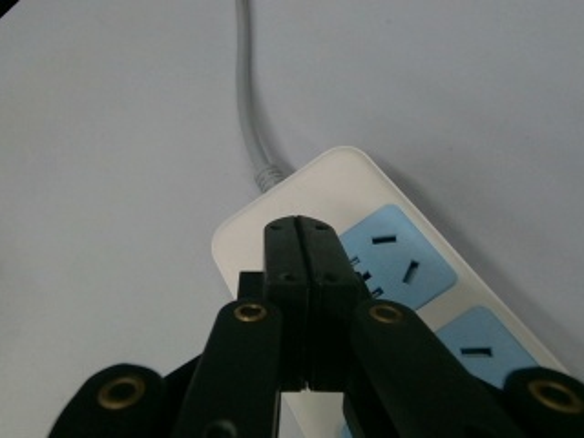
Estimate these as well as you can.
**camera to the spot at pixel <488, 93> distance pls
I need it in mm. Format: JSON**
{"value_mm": 179}

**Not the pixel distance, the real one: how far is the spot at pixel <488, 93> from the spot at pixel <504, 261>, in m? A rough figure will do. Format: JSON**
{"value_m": 0.07}

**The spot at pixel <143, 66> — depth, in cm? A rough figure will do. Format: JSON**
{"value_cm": 26}

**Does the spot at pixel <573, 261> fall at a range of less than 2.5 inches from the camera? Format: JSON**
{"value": false}

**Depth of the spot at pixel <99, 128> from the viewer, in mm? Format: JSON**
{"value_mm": 245}

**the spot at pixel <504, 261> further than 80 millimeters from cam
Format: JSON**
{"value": true}

